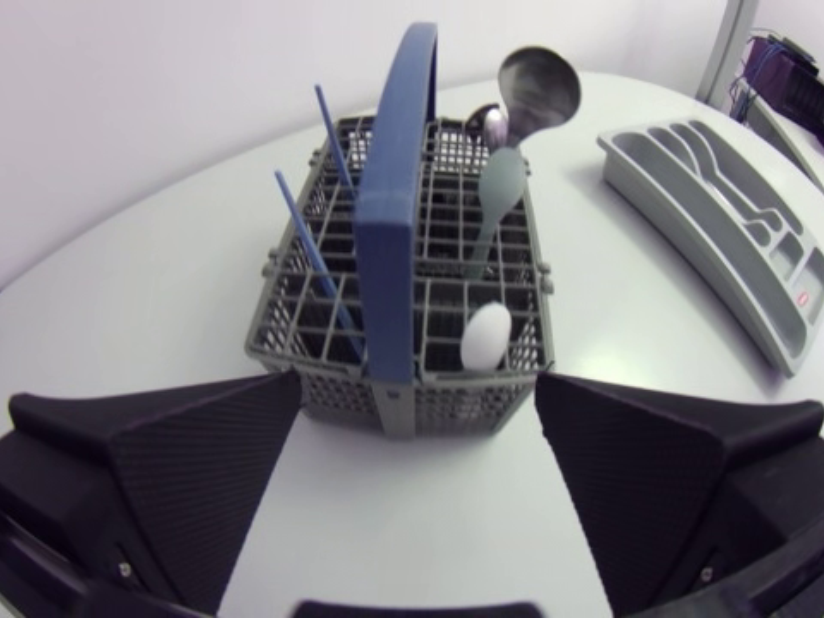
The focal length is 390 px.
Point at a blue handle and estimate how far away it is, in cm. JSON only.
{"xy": [385, 222], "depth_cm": 10.1}
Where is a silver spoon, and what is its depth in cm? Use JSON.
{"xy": [538, 76], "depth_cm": 15.2}
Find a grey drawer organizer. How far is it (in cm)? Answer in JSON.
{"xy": [678, 172], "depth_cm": 39.1}
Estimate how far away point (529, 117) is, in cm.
17.5
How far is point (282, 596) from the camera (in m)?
0.187
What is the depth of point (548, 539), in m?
0.214
